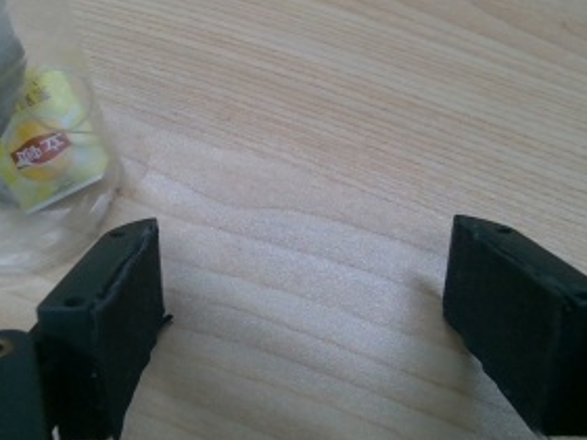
Q1. Need the farther of point (479, 115) and point (537, 405) from the camera.
A1. point (479, 115)

Q2. Need the farther of point (113, 388) and point (445, 368) from the camera.
A2. point (445, 368)

Q3. Need the farther of point (485, 7) and point (349, 315) from the camera.
A3. point (485, 7)

Q4. Tell me how far into the scene point (241, 238) sits, measured from the camera. Answer in centimetres. Leave out the unit.
A4. 11.8

Q5. Could you tell me how far apart point (445, 368) and point (349, 315) really are, in centimetres? Leave out the unit.
A5. 2.4

